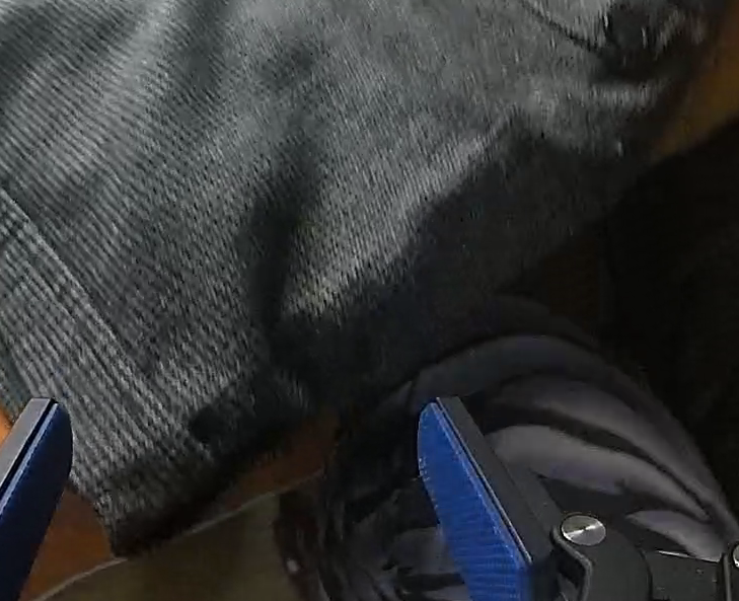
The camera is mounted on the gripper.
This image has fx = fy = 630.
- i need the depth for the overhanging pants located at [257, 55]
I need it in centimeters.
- 19.4 centimeters
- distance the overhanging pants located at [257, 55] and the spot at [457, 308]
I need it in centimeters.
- 10.5 centimeters
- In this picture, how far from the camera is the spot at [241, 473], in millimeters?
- 150 millimeters
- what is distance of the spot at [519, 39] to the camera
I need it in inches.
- 7.5 inches
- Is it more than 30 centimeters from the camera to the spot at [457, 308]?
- no
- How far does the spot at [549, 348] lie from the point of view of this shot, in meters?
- 0.199 meters
